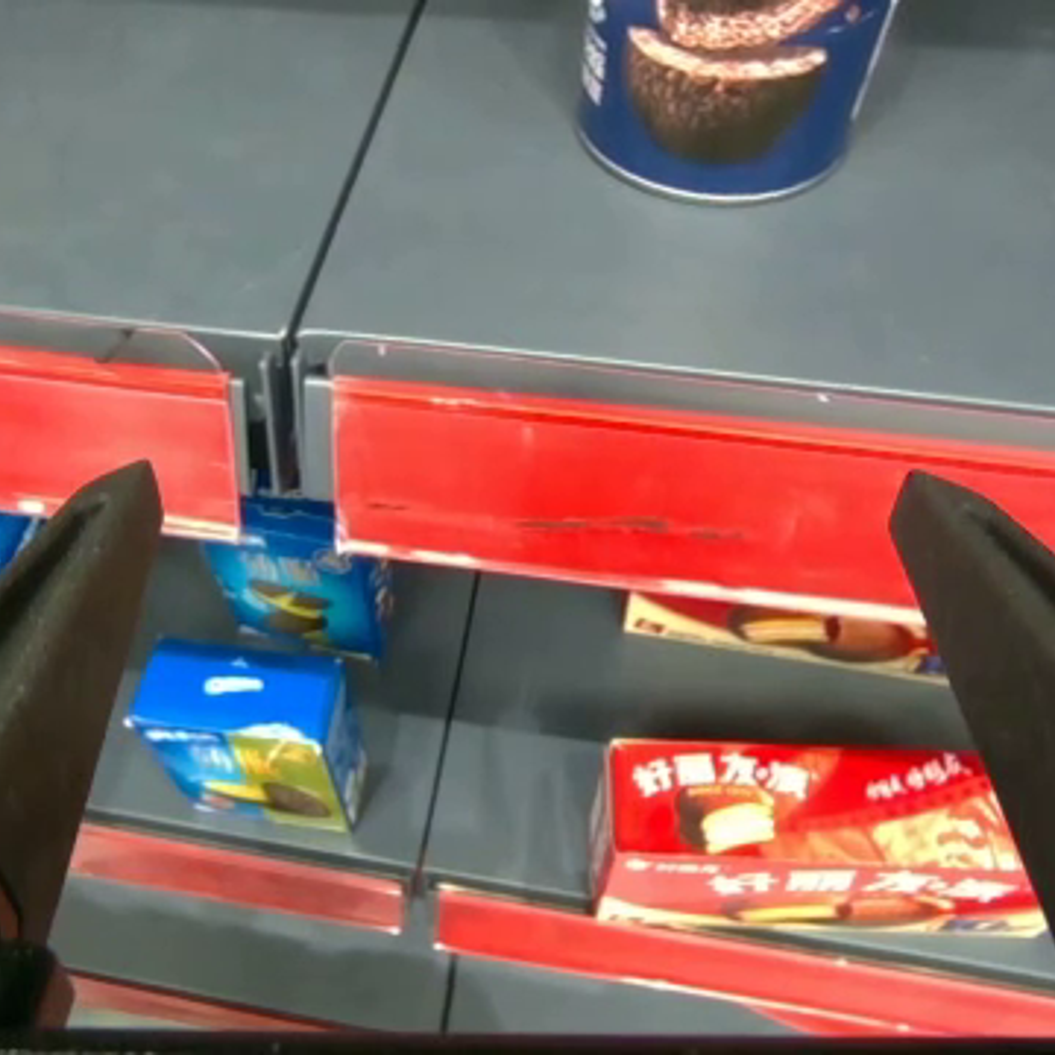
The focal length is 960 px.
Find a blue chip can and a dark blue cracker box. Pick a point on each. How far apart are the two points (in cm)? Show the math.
Blue chip can: at (725, 77), depth ≈ 19.9 cm
Dark blue cracker box: at (244, 719), depth ≈ 47.8 cm
Gap across the image ≈ 25.0 cm
Depth gap = 47.8 − 19.9 = 27.9 cm
Total distance = √(gap across the image² + depth gap²) = √(25.0² + 27.9²) = 37.5 cm
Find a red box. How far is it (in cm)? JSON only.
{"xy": [751, 836], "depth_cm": 45.0}
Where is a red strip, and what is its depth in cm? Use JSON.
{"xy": [842, 997], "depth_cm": 52.8}
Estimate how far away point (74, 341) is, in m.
0.210
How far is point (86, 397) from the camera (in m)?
0.212
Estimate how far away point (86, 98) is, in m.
0.243
